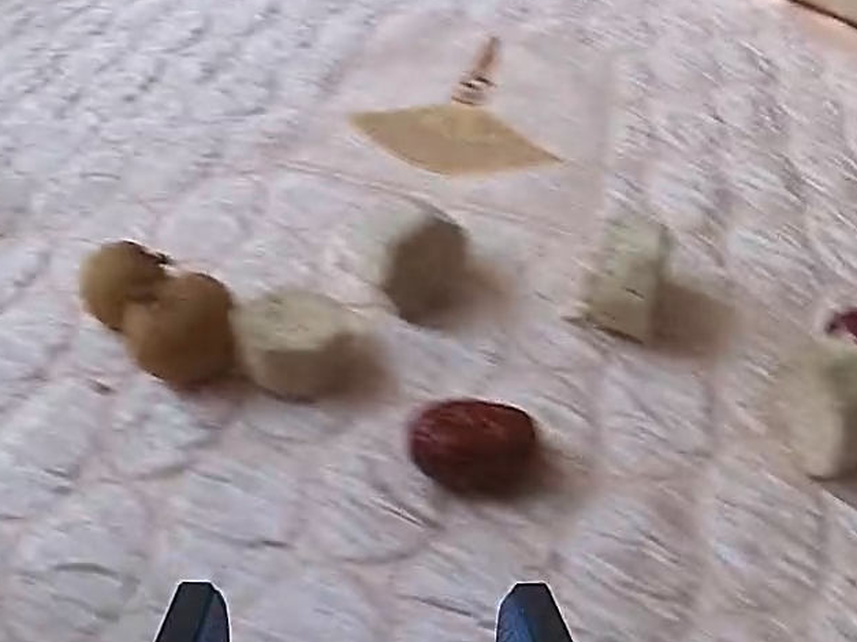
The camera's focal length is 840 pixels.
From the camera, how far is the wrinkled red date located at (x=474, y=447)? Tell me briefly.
The wrinkled red date located at (x=474, y=447) sits about 7 inches away.
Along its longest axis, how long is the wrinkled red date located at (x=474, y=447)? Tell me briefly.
Roughly 1 inch at its longest.
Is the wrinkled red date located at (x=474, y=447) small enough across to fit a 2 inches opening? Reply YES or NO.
YES
